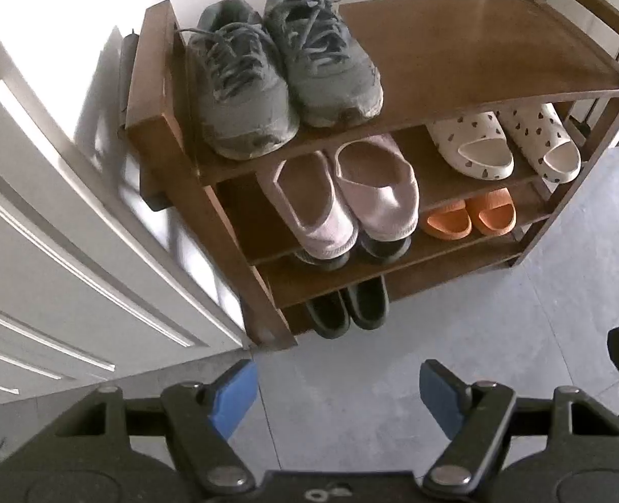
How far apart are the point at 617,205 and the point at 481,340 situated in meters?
0.781

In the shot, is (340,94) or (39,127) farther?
(340,94)

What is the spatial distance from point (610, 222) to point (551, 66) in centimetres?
89.7

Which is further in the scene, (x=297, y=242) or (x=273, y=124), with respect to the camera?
(x=297, y=242)

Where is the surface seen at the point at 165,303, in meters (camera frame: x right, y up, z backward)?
(-0.222, -0.076, -0.548)

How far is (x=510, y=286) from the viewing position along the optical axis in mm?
922

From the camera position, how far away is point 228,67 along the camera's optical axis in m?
0.310

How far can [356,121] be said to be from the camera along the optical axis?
0.332 m

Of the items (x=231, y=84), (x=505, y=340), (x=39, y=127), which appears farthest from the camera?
(x=505, y=340)

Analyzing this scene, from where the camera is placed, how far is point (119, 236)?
374 mm

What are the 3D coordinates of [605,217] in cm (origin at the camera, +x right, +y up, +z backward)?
(98.9, 13.5, -99.2)

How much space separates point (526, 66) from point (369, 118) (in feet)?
0.910

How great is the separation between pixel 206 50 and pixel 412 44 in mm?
259

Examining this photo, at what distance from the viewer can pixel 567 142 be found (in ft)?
1.592

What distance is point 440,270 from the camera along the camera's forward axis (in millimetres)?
872

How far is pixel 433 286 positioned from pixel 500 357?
0.260 metres

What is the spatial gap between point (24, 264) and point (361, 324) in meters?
0.681

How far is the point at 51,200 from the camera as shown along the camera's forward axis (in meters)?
0.286

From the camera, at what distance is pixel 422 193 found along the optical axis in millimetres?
536

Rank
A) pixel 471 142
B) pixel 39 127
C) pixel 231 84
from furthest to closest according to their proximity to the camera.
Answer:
pixel 471 142
pixel 231 84
pixel 39 127

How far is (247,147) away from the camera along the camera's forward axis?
318mm

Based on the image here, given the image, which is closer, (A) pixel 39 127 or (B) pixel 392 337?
(A) pixel 39 127

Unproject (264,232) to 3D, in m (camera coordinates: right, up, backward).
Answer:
(-0.063, 0.027, -0.526)
